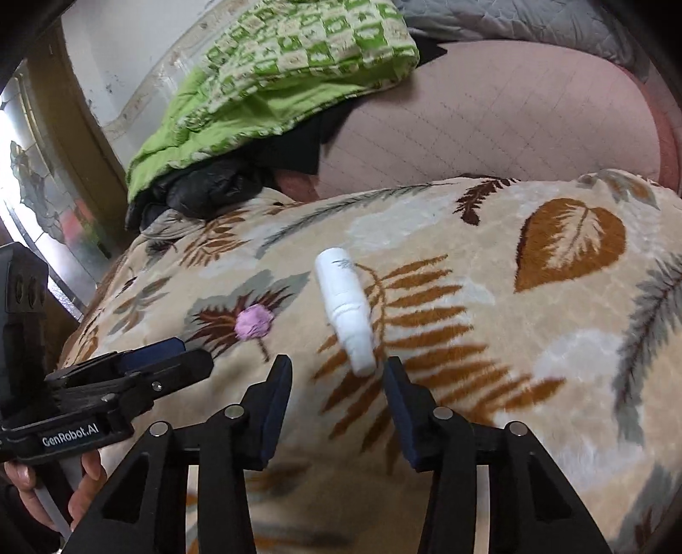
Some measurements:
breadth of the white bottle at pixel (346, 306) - 2.8 centimetres
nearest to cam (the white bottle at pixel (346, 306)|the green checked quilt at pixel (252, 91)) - the white bottle
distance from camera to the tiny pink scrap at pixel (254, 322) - 19.9 centimetres
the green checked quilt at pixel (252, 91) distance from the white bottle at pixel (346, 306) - 34.8 centimetres
